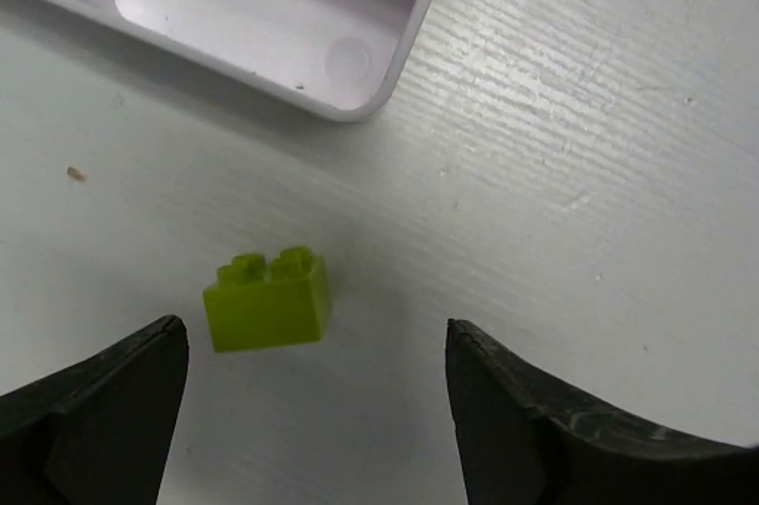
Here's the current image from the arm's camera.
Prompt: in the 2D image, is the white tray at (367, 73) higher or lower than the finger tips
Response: higher

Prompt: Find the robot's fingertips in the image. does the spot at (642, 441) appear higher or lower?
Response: lower

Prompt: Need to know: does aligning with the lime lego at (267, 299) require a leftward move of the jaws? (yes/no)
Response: yes

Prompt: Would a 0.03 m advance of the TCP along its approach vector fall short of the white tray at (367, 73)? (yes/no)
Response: yes

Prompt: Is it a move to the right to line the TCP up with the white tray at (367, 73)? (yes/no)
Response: yes

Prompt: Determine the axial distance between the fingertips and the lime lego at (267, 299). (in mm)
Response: 14 mm

